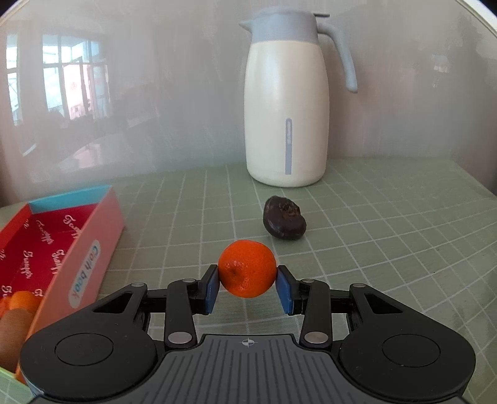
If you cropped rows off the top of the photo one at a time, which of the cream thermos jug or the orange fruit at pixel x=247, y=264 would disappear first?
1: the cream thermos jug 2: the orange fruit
1: the cream thermos jug

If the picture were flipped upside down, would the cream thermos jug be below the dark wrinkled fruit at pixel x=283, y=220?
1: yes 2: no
1: yes

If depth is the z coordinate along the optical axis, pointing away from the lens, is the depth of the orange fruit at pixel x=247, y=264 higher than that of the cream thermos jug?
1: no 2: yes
1: no

